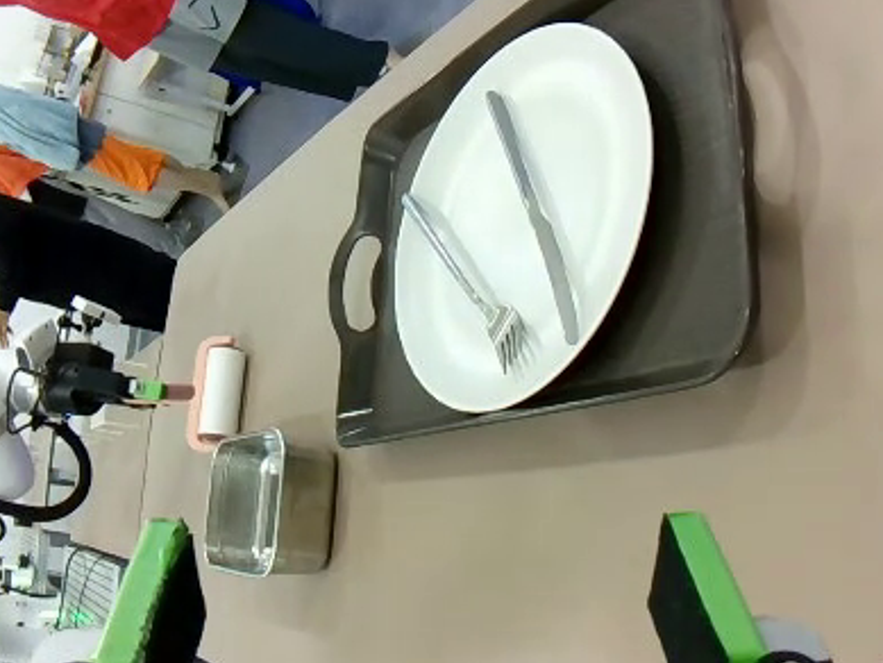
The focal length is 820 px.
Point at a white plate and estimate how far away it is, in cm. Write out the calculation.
Pixel: (570, 87)
Edge pixels: (448, 405), (598, 30)
Size in the image = √((598 - 448)² + (405 - 30)²) = 404 px
True size ≈ 25.6 cm
Distance from the camera = focal length · true size / size in the image = 820 · 25.6 / 404 = 52.0 cm
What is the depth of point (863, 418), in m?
0.31
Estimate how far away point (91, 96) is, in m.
4.27
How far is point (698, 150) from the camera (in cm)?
41.9
